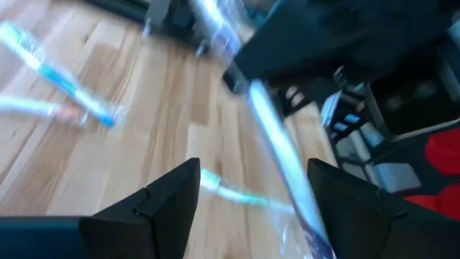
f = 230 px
fingers -> the wrapped toothbrush at (272, 137): lateral, vertical, depth? I need it in inches. Leave out the unit. Positive means right and up and forward.
[0.3, 0.7, 0.1]
